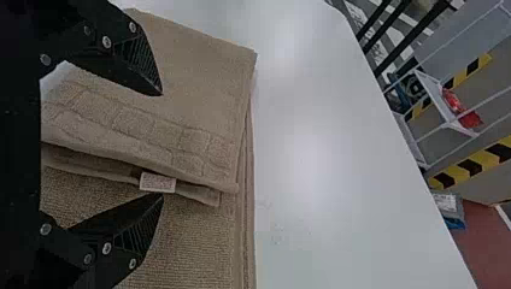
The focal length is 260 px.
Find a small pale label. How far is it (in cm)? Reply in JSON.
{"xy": [154, 183], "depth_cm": 21.9}
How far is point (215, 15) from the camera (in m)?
0.443
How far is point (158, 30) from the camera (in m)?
0.329
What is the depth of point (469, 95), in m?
1.917
